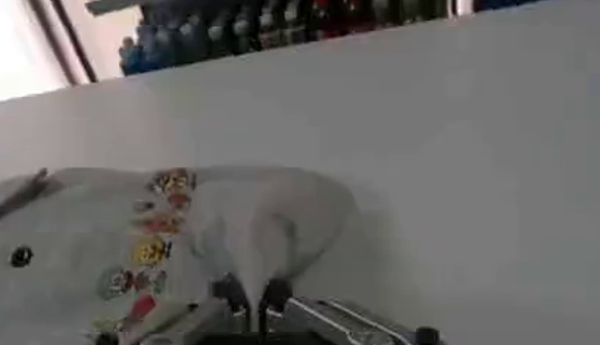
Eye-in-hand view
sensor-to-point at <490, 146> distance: 310 mm.
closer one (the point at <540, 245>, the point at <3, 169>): The point at <540, 245>.
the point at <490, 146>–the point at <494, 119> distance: 30 mm.
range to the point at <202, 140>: 394 mm.
